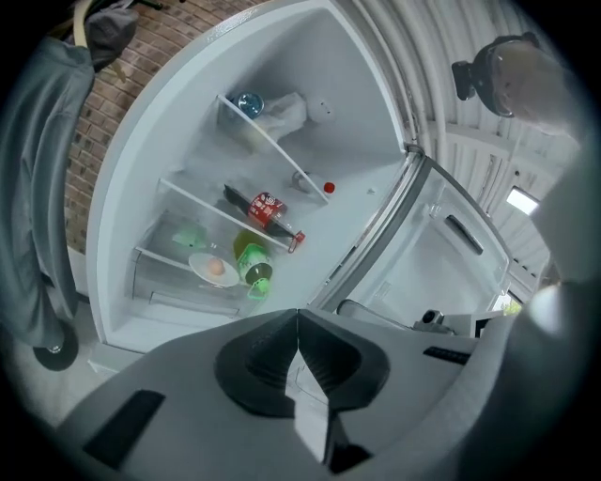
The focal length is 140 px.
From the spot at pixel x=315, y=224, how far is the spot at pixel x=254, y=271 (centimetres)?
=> Roughly 24.2cm
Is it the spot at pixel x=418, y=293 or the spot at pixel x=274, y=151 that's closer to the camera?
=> The spot at pixel x=418, y=293
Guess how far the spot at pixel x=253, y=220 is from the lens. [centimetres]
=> Roughly 41.8cm
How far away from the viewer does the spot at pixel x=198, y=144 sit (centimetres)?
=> Roughly 35.1cm
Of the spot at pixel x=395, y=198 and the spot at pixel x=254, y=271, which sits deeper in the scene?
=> The spot at pixel x=254, y=271
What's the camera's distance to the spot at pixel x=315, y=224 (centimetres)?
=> Roughly 45.3cm
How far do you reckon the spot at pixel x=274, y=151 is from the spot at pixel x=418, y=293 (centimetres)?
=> Roughly 68.6cm
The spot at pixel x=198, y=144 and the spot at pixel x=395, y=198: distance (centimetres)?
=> Roughly 60.8cm
